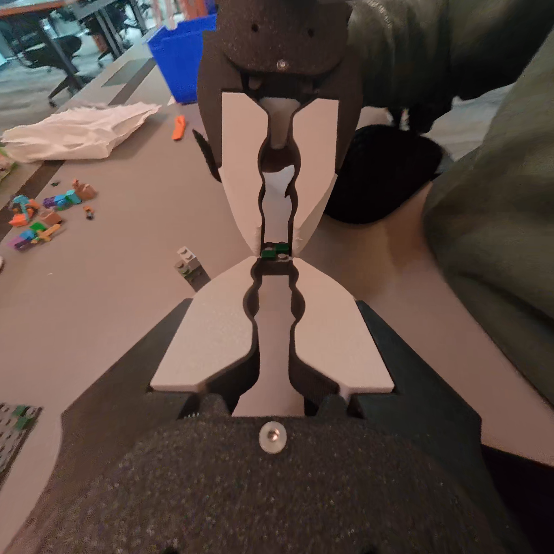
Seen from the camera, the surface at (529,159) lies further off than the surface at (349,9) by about 23 millimetres.
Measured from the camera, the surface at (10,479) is 163 millimetres away.
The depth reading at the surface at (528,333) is 151 millimetres.
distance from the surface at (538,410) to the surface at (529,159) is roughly 163 millimetres
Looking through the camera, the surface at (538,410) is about 152 millimetres away.
